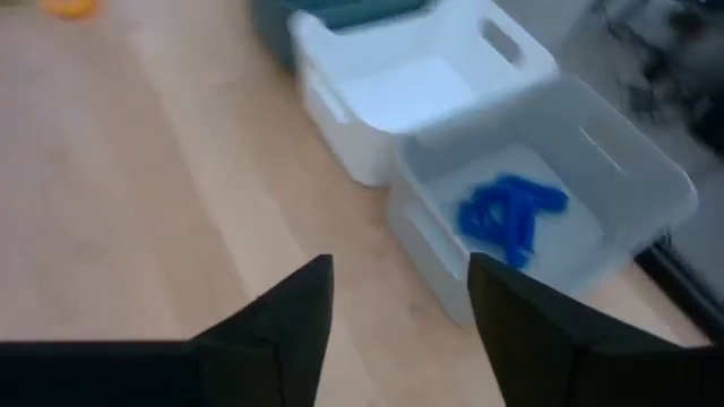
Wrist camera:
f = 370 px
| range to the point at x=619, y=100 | 1802 millimetres |
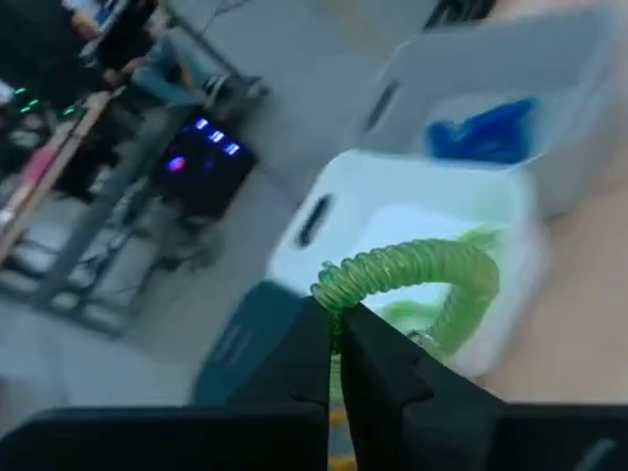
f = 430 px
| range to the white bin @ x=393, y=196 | 407 millimetres |
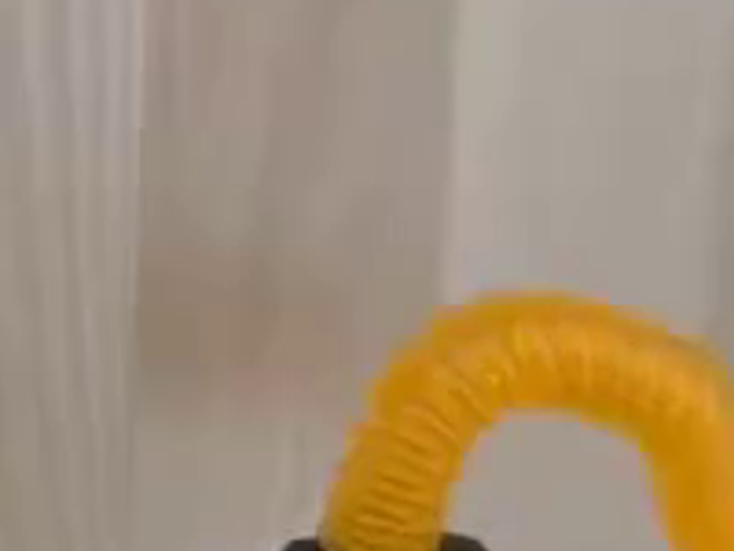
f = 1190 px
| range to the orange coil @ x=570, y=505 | 193 millimetres |
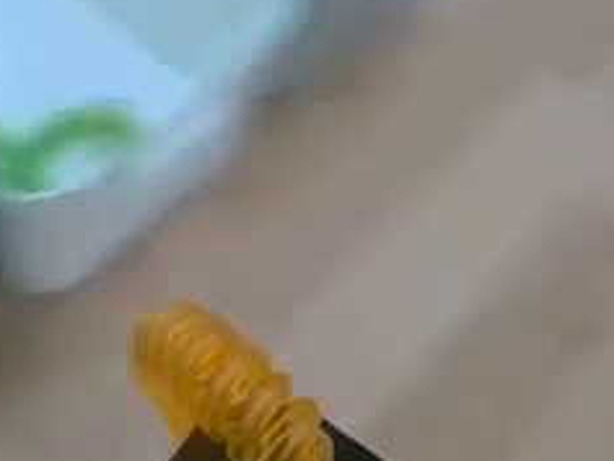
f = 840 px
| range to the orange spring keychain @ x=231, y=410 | 90 millimetres |
